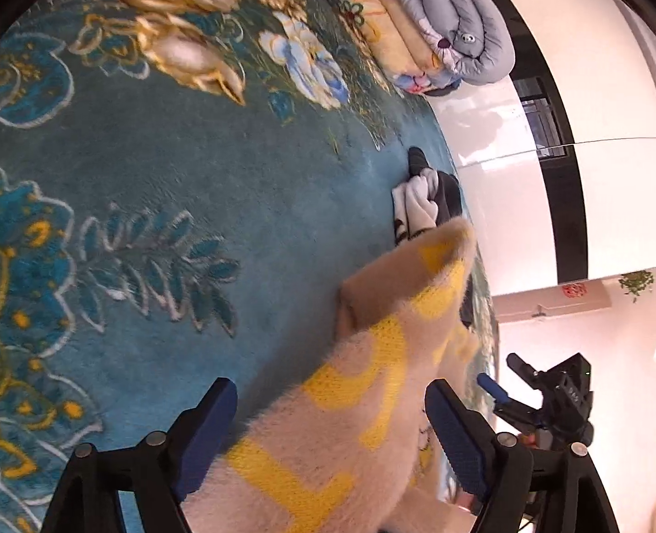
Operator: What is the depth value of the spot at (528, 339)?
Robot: 2.43 metres.
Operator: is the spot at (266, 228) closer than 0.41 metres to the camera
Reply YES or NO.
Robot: YES.
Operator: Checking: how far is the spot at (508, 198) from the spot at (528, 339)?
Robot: 1.84 metres.
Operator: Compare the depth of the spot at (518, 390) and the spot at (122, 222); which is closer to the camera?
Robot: The spot at (122, 222).
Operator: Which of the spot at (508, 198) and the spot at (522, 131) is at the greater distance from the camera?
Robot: The spot at (508, 198).
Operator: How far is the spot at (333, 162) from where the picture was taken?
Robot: 0.29 metres.
